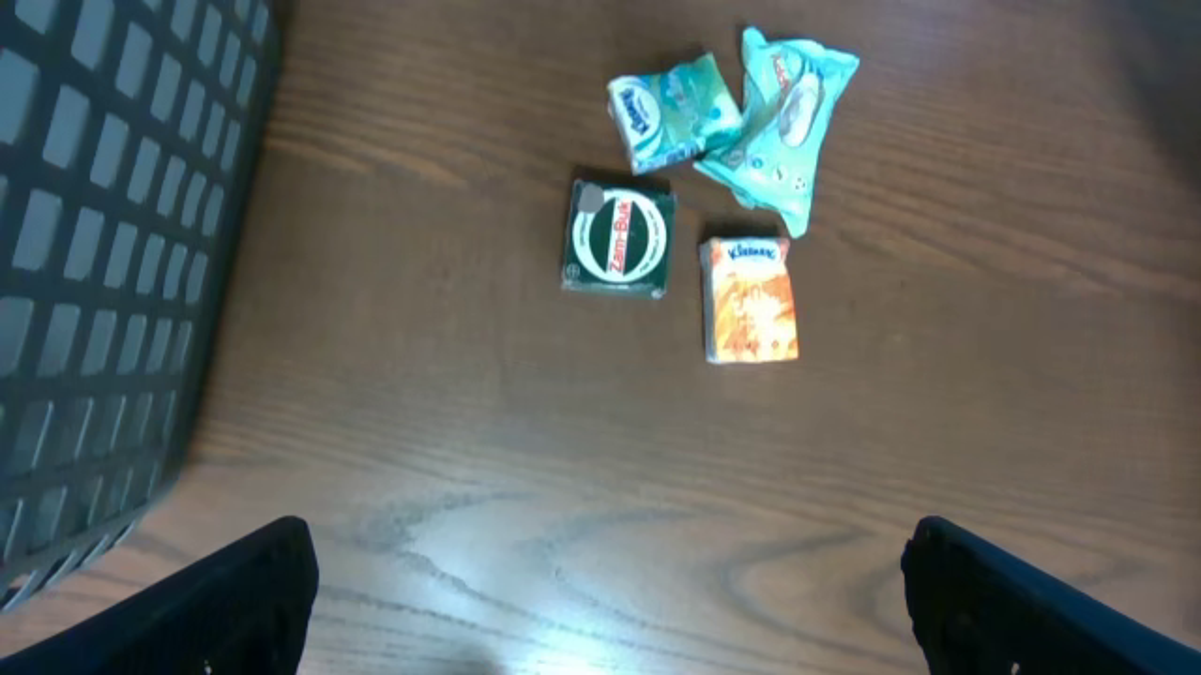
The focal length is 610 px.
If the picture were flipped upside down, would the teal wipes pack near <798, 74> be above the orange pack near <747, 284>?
no

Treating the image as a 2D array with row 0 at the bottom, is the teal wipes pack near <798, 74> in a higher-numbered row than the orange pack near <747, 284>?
yes

